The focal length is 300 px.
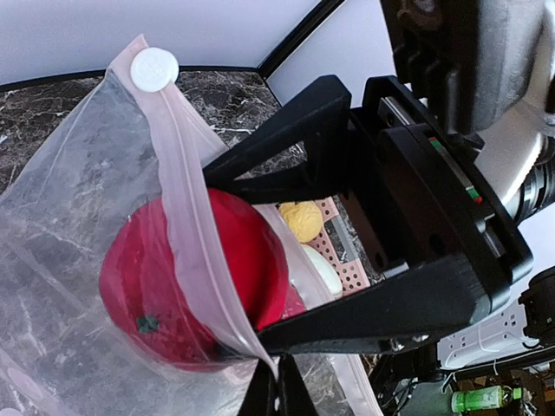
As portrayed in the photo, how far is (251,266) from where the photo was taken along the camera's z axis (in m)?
0.107

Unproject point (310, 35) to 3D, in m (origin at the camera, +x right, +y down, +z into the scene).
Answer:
(0.104, -0.441, 0.662)

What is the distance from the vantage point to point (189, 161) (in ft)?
0.292

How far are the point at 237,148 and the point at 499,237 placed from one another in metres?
0.102

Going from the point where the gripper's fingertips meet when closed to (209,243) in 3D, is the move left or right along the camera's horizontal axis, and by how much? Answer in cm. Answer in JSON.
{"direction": "left", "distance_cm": 2.0}

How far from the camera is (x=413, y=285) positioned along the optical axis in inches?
2.85

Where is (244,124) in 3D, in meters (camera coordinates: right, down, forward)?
(-0.052, -0.169, 0.577)

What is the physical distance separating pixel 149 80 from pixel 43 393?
0.319 meters

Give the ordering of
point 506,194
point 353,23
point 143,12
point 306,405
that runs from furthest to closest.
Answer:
point 353,23 > point 143,12 > point 506,194 > point 306,405

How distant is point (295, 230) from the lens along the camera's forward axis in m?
0.459

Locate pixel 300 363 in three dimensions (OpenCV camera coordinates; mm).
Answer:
(47, 238, 416)

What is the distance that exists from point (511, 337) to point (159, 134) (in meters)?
0.464

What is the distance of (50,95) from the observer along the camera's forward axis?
33.8 centimetres

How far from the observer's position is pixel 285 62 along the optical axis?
73.0 cm

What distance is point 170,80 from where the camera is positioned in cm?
9.1

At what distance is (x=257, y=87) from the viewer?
0.666 metres

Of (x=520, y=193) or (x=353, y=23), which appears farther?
(x=353, y=23)

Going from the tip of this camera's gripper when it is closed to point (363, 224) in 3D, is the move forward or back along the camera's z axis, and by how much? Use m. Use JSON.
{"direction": "forward", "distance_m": 0.042}

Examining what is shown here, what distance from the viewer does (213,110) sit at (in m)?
0.540

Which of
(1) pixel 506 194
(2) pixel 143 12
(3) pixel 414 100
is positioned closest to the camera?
(1) pixel 506 194

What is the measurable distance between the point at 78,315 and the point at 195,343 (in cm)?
25.3

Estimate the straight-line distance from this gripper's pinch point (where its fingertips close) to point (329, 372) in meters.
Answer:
0.421

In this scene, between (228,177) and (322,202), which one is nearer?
(228,177)

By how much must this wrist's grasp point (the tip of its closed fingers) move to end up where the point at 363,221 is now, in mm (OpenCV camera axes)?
(41, -48, 42)

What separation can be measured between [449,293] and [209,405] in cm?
34.7

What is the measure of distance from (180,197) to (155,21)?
0.479 meters

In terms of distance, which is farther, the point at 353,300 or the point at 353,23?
the point at 353,23
